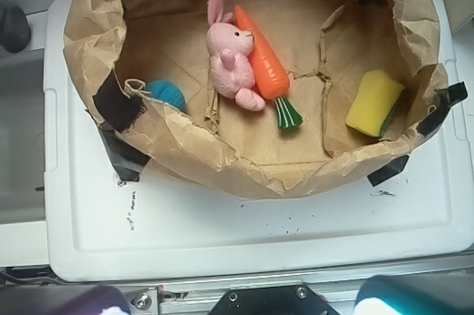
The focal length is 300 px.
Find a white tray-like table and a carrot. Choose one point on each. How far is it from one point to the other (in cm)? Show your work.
White tray-like table: at (256, 230), depth ≈ 28.0 cm
Carrot: at (264, 67), depth ≈ 26.4 cm
Difference across the image ≈ 14.6 cm
Depth difference = 28.0 − 26.4 = 1.6 cm
Distance = √(difference across the image² + depth difference²) = √(14.6² + 1.6²) = 14.7 cm
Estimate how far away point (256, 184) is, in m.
0.158
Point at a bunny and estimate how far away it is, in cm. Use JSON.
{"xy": [229, 54], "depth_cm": 23.6}
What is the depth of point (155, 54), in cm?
28.6
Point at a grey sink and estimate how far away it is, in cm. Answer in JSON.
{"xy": [1, 148], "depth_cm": 34.8}
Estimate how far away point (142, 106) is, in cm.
16.2
